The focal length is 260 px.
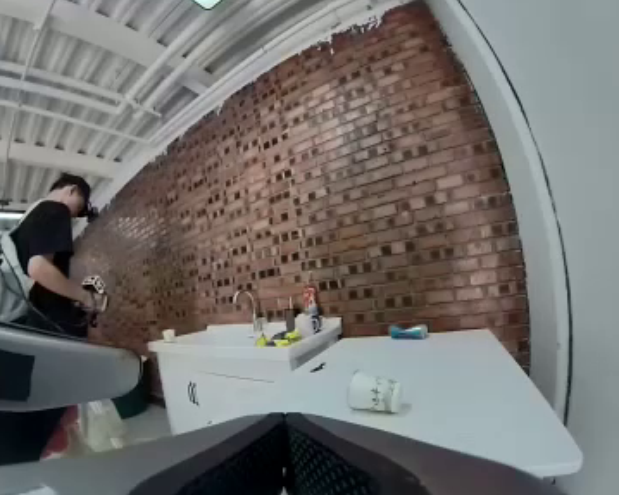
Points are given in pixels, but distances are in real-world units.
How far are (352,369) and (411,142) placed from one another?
1026mm

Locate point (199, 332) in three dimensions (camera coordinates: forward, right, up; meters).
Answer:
(1.788, -0.835, -0.629)

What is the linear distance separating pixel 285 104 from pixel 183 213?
1128 mm

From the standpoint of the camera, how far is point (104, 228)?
291.3 centimetres

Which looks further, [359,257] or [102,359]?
[359,257]

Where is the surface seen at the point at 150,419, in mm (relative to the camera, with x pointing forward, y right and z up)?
(1752, -1408, -1512)

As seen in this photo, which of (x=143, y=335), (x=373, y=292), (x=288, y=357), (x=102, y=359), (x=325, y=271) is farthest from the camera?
(x=143, y=335)

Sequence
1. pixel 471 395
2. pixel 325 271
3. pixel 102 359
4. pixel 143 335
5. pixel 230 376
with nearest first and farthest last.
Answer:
pixel 102 359 < pixel 471 395 < pixel 230 376 < pixel 325 271 < pixel 143 335

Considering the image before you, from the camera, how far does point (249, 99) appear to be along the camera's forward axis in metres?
1.695

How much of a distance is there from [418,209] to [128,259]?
110.40 inches

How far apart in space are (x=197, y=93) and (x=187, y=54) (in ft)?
1.315

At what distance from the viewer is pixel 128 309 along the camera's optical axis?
8.047 feet

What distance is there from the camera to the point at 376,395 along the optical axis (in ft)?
1.290

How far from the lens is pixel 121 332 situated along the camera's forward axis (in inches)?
100.80

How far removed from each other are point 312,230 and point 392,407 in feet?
3.493

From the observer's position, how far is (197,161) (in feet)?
6.284

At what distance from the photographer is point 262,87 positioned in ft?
5.388

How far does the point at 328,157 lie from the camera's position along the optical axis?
136.6 centimetres

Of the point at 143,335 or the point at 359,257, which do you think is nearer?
the point at 359,257

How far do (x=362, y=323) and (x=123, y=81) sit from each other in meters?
2.608

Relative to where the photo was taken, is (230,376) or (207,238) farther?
(207,238)

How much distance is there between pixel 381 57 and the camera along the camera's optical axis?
1255mm

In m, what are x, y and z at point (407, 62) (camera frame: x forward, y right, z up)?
(1.185, 0.504, 0.941)
